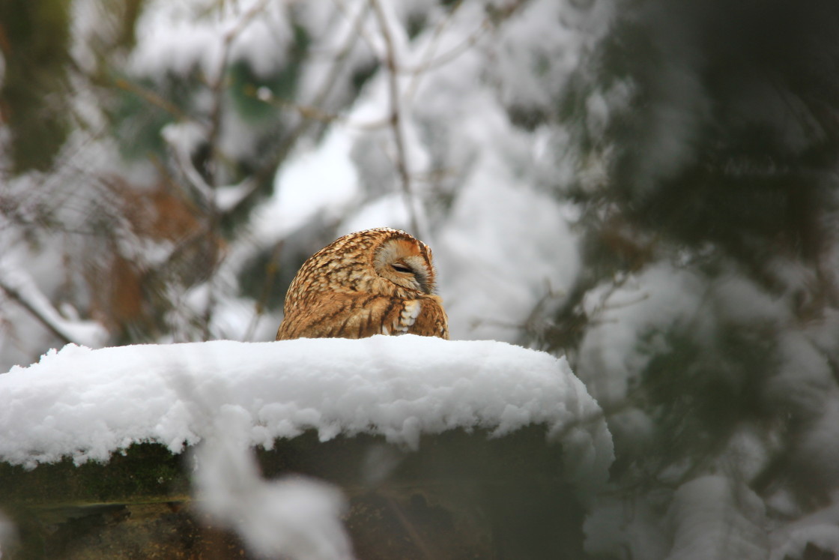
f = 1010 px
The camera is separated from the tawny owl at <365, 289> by 1002 millimetres.
